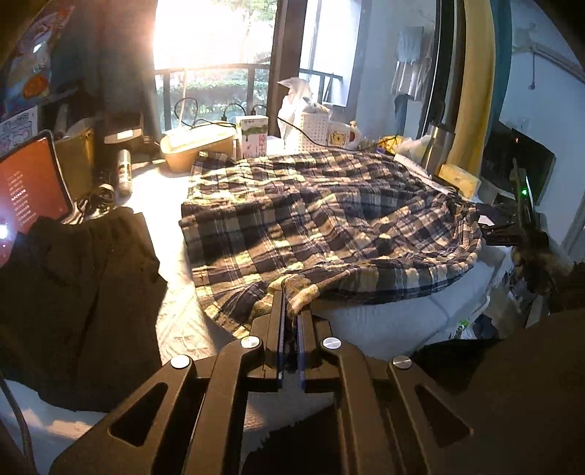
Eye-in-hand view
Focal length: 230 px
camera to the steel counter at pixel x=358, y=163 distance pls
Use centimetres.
No steel counter in view.
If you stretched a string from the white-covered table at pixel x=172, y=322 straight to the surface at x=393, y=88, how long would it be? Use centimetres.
222.4
